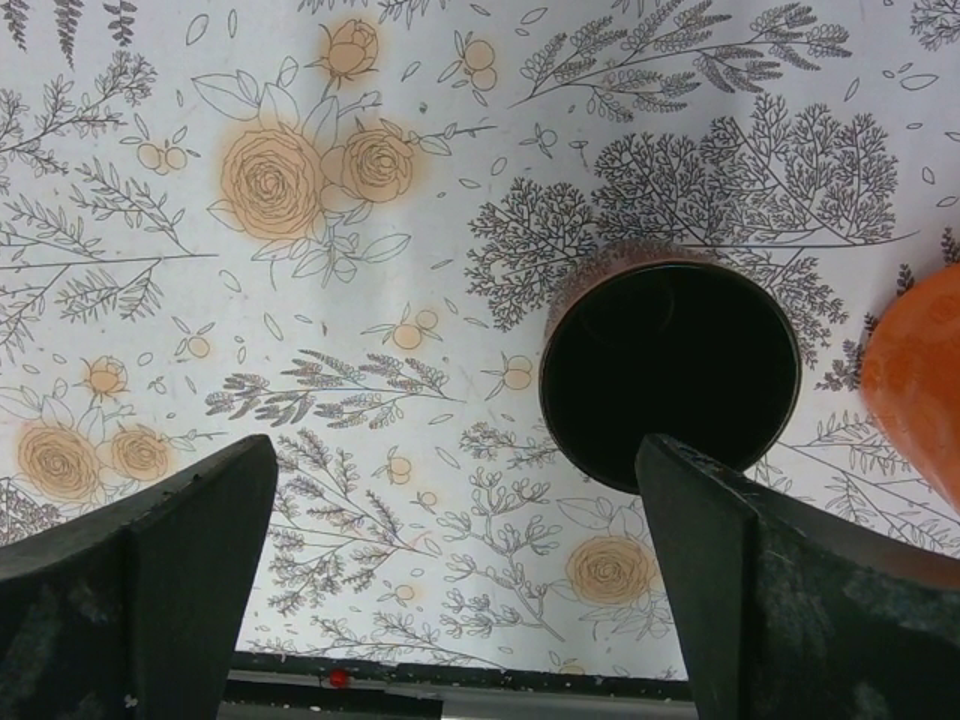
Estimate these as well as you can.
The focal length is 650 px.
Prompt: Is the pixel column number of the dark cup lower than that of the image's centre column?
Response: No

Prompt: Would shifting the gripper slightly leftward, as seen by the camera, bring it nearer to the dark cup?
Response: No

